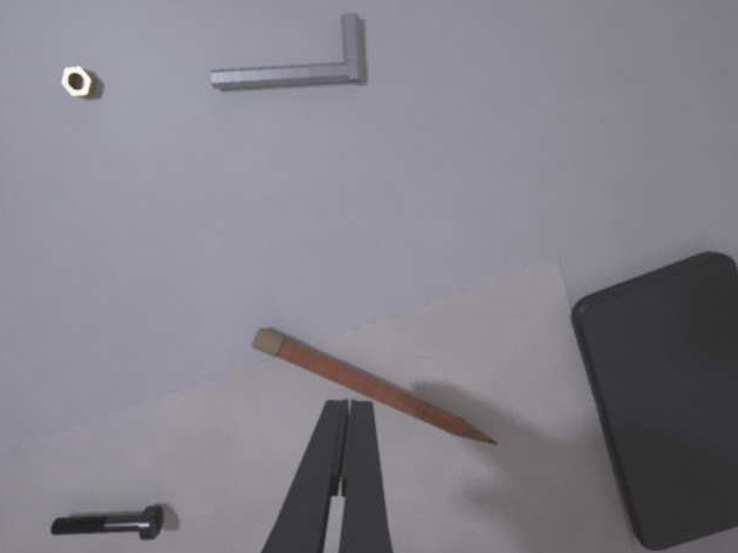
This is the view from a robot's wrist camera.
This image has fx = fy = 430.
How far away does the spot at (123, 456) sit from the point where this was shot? 21.3 centimetres
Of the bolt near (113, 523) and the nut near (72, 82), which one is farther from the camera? The bolt
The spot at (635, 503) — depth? 21.7 centimetres
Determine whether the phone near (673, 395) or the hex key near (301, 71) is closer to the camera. The hex key
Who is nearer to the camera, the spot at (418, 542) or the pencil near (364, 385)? The pencil near (364, 385)
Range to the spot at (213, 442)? 21.2 centimetres
